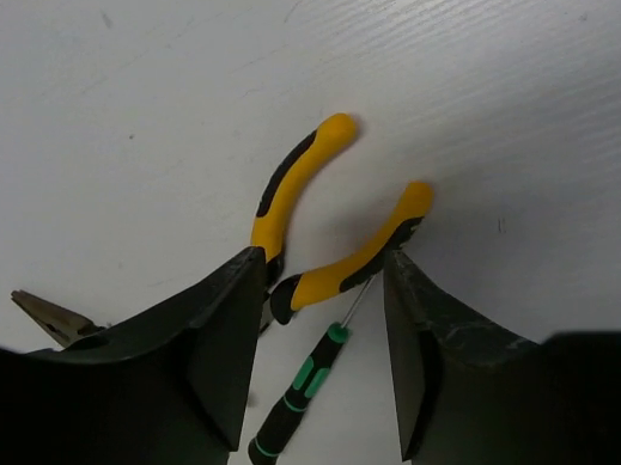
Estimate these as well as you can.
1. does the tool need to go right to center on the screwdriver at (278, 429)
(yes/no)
no
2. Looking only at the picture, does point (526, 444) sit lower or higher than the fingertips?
lower
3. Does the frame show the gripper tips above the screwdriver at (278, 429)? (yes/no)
yes
